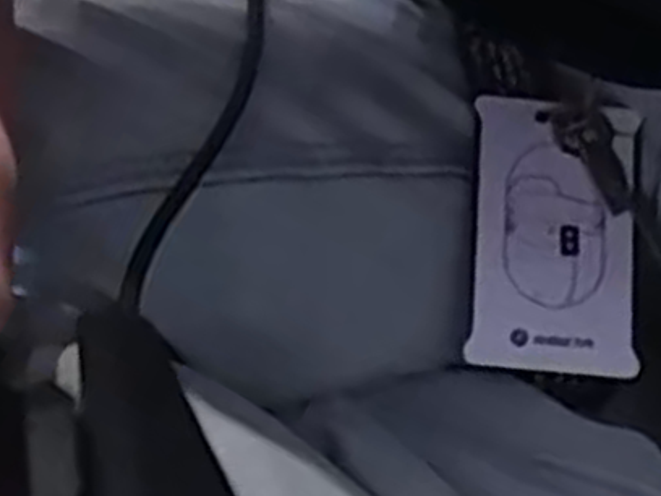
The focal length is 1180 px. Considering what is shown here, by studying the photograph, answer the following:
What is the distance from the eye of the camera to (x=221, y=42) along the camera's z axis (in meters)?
0.363

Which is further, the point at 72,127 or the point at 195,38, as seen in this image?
the point at 195,38

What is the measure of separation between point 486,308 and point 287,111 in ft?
0.283

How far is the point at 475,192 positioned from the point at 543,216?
2.2cm

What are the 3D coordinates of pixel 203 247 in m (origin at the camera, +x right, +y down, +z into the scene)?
(-0.035, 0.000, 0.321)

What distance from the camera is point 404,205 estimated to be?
0.364m

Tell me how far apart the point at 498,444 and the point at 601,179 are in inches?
3.59

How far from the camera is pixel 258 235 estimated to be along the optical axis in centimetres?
33.2

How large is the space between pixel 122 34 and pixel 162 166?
0.178ft

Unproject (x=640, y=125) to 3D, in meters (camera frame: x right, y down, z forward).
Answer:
(0.098, -0.039, 0.383)

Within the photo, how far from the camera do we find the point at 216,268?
1.066 feet

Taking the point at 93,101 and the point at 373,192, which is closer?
the point at 93,101

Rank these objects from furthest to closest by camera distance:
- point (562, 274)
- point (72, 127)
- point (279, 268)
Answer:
point (562, 274) → point (279, 268) → point (72, 127)

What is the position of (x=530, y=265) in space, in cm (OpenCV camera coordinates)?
(6.2, 0.5, 37.3)

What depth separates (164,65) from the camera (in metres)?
0.351

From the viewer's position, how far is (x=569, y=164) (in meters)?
0.378

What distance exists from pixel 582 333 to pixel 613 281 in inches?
0.74

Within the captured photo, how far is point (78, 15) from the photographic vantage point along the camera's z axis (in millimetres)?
344

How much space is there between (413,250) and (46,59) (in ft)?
0.427

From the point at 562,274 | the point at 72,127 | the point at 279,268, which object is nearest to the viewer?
the point at 72,127

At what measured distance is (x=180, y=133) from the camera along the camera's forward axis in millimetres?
328

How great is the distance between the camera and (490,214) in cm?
37.4
